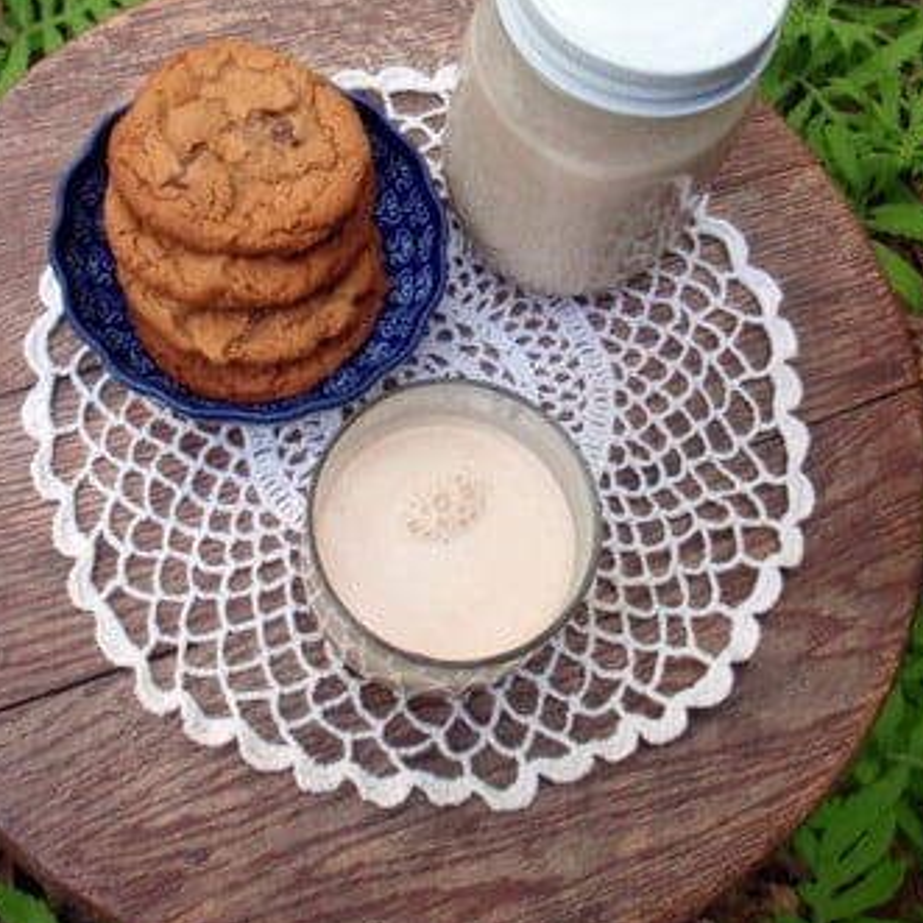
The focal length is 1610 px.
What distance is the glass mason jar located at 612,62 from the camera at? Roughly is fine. 48cm or so.
